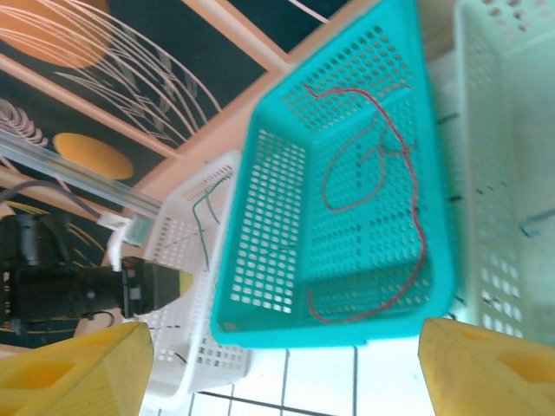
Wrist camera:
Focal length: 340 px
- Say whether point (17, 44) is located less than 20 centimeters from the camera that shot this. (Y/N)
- N
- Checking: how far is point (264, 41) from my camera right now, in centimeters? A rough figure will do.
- Approximately 47 centimeters.
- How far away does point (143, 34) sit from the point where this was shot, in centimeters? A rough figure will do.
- The camera is 49 centimeters from point (143, 34).
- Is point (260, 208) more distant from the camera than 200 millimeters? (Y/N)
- Y
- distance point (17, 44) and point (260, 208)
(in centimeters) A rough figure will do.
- My estimate is 47 centimeters.
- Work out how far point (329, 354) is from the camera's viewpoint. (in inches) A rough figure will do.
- The depth is 14 inches.
